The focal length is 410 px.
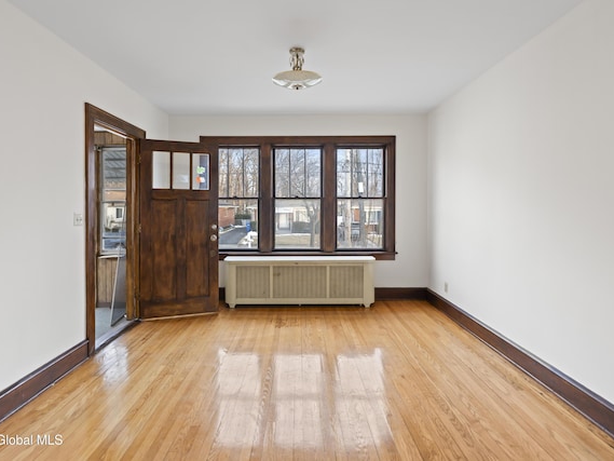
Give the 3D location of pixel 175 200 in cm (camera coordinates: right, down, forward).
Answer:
(-156, -36, 481)

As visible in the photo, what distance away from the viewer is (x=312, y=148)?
230 inches

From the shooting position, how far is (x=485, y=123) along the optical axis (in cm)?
402

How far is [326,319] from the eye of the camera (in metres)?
4.85

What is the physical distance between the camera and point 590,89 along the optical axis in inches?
102

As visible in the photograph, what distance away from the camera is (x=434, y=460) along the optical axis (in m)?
2.09

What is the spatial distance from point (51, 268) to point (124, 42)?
6.08 feet

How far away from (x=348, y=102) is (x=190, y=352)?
11.1ft

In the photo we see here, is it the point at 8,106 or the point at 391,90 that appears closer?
the point at 8,106

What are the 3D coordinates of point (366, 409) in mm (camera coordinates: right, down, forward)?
(376, 1138, 2617)

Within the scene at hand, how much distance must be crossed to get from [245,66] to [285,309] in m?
2.98

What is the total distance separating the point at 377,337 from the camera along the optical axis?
4134mm

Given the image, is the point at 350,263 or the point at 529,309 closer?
the point at 529,309

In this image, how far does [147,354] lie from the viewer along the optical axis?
361 cm

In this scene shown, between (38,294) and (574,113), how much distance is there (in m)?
3.88

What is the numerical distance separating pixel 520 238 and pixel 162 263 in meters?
3.71

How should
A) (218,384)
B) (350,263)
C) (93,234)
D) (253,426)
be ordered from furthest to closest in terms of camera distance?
1. (350,263)
2. (93,234)
3. (218,384)
4. (253,426)

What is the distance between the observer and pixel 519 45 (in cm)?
333

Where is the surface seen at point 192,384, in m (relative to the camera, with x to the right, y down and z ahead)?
(-0.84, 1.13, 2.98)

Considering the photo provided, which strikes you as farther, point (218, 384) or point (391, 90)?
point (391, 90)

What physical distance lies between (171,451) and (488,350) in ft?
9.42

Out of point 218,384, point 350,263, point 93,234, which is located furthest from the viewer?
point 350,263

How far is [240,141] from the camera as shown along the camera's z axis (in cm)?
571
